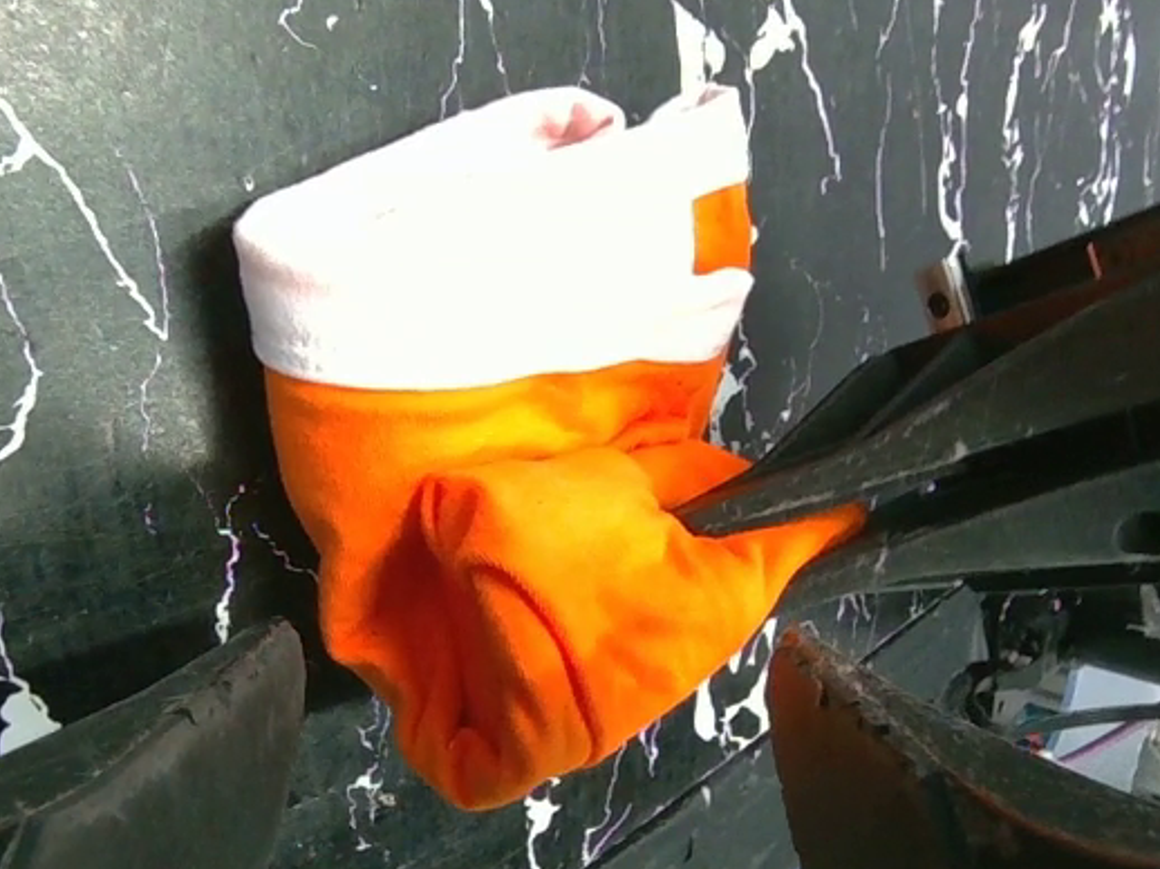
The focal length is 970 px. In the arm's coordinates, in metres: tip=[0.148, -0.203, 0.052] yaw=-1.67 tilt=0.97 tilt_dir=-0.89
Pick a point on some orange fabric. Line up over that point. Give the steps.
Orange fabric: pixel (534, 612)
Going straight down, the gripper lands at: (531, 641)
Gap right in the image ≈ -0.003 m
Gap up in the image ≈ 0.006 m
Image right, in the arm's axes = (cos(yaw), sin(yaw)) = (cos(-1.67), sin(-1.67)) = (-0.099, -0.995)
Image up, in the arm's axes = (-sin(yaw), cos(yaw)) = (0.995, -0.099)
Move = gap right * image right + gap up * image up = -0.003 * (-0.099, -0.995) + 0.006 * (0.995, -0.099) = (0.006, 0.002) m
Goal = tip + move = (0.148, -0.203) + (0.006, 0.002) = (0.154, -0.201) m
Distance to move = sqrt(0.006^2 + 0.002^2) = 0.006 m
Lined up before the move (within 0.02 m)? 0.006 < 0.02, so yes
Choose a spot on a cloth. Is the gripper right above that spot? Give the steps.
Cloth: pixel (496, 281)
Going straight down, the gripper lands at: (531, 641)
Gap right in the image ≈ 0.009 m (measured parallel to the ground, though from here the point appears left of the landing spot)
Gap up in the image ≈ 0.053 m
Image right, in the arm's axes = (cos(yaw), sin(yaw)) = (cos(-1.67), sin(-1.67)) = (-0.099, -0.995)
Image up, in the arm's axes = (-sin(yaw), cos(yaw)) = (0.995, -0.099)
Move = gap right * image right + gap up * image up = 0.009 * (-0.099, -0.995) + 0.053 * (0.995, -0.099) = (0.052, -0.014) m
Goal = tip + move = (0.148, -0.203) + (0.052, -0.014) = (0.200, -0.217) m
Distance to move = sqrt(0.052^2 + (-0.014)^2) = 0.054 m
Lined up (within 0.02 m)? 0.054 >= 0.02, so no
